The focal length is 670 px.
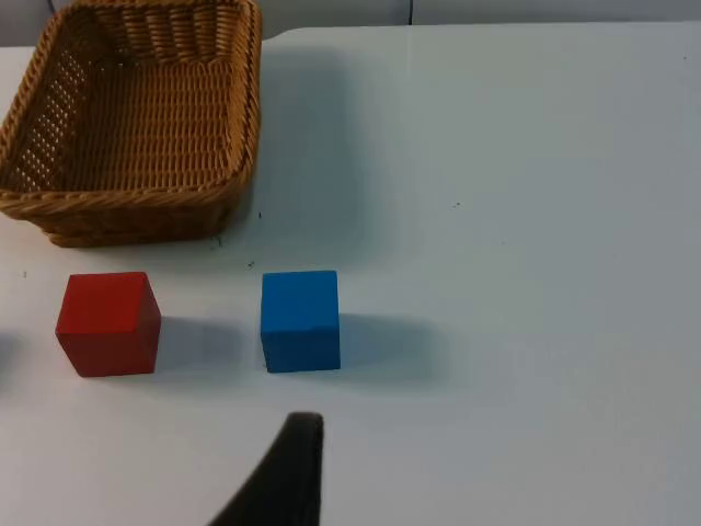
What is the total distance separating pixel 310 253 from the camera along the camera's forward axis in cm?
52.6

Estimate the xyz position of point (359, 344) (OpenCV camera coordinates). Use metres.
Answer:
(0.007, 0.044, 0.469)

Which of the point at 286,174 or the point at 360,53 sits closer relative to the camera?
the point at 286,174

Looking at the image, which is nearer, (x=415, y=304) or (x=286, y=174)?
(x=415, y=304)

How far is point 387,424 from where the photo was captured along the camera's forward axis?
42.9 centimetres

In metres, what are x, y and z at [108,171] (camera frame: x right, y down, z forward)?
(-0.208, -0.096, 0.580)

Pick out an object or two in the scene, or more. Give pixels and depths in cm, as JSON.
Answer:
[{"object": "blue cube", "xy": [300, 319], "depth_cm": 42.2}, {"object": "basket", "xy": [121, 203], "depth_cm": 46.6}]

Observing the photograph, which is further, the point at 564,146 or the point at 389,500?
the point at 564,146

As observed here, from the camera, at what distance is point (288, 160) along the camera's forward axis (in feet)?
1.965

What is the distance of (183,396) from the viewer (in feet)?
1.456

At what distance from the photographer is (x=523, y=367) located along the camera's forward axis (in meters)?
0.456

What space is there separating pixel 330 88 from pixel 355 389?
34.9 cm

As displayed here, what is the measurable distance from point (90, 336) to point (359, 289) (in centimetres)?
19.0

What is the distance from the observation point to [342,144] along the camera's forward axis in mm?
613

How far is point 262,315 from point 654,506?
0.260 metres

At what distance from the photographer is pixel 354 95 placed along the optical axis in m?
0.662

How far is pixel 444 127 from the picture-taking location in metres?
0.627

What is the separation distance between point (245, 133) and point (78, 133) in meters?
0.189
